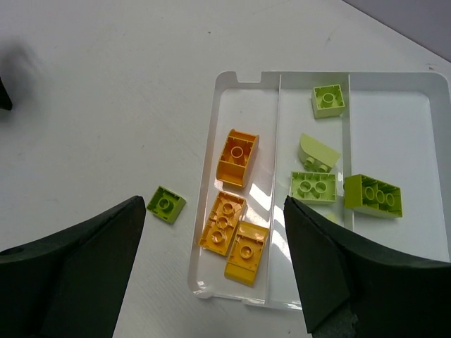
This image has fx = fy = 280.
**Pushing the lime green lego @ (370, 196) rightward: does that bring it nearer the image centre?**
no

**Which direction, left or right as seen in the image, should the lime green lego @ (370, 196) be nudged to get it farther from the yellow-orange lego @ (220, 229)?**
right

